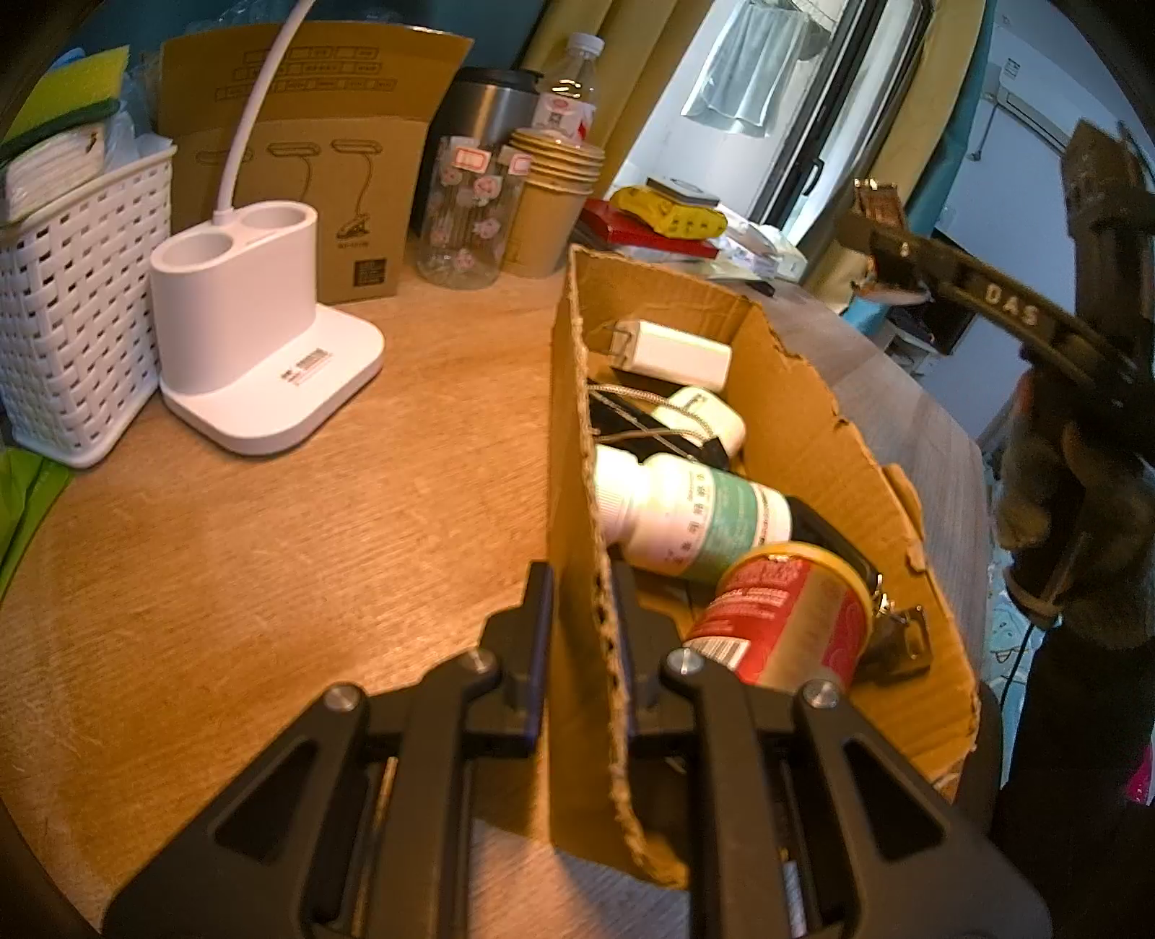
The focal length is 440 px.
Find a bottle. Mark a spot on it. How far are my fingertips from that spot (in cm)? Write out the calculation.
Where the fingertips would meet: at (573, 580), depth: about 13.1 cm
Bottle: at (679, 516), depth: about 13.6 cm
Forward = object depth - fingertip depth = 13.6 - 13.1 = 0.5 cm
Right of the fingertips: about 3.3 cm
Down from the fingertips: about -1.9 cm
Distance = sqrt(forward^2 + right^2 + down^2) = sqrt(0.5^2 + 3.3^2 + (-1.9)^2) = 3.8 cm
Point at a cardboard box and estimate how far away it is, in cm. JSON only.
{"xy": [318, 135], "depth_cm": 14.9}
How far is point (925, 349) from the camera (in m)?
1.144
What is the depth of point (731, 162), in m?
1.581
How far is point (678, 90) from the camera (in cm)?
143.7
